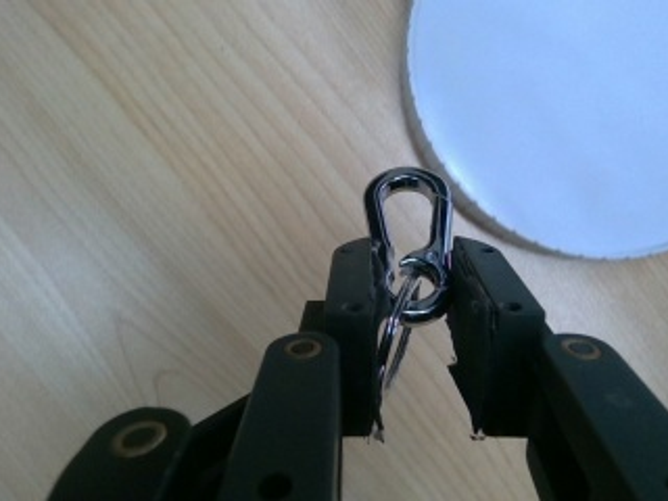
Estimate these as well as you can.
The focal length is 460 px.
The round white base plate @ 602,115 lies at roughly 7.1 inches from the camera.
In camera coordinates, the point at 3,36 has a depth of 8.0 inches.
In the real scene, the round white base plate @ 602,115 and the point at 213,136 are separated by 6.5 inches, point to point.
